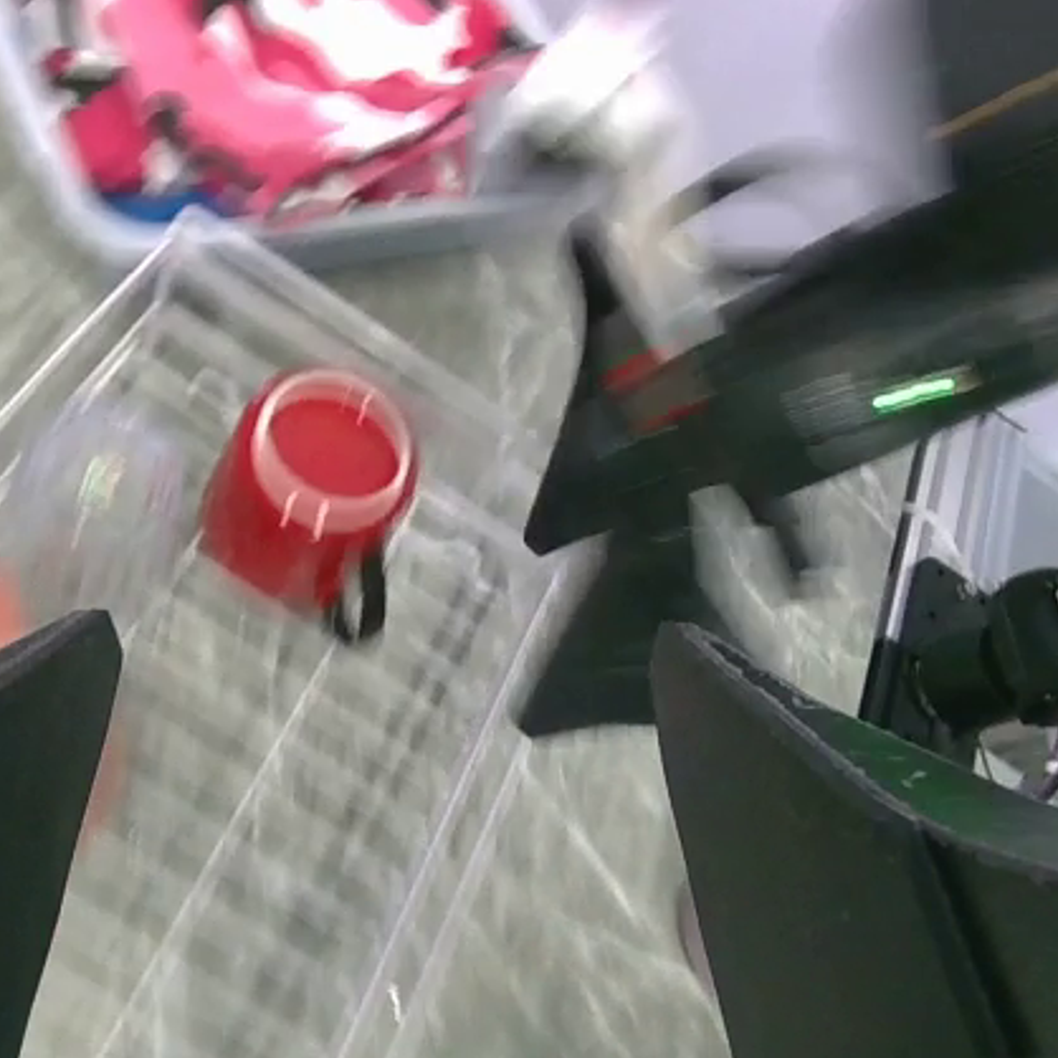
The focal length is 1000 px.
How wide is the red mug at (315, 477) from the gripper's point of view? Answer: About 8.0 centimeters.
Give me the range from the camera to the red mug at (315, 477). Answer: About 43.1 centimeters.
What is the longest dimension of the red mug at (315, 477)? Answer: About 11.4 centimeters.
